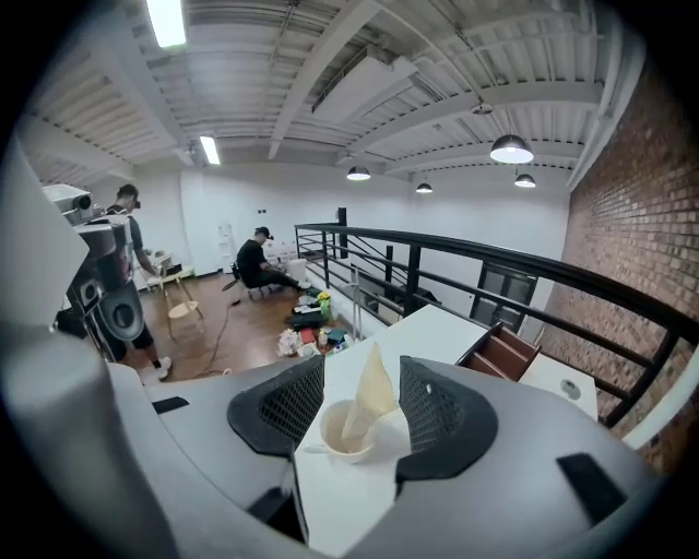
- depth of the brown open drawer box located at (504, 355) (m): 0.22
- depth of the surface at (324, 426) (m): 0.17
- depth of the black railing located at (437, 256) (m): 5.68
- depth of the surface at (431, 151) (m): 3.62
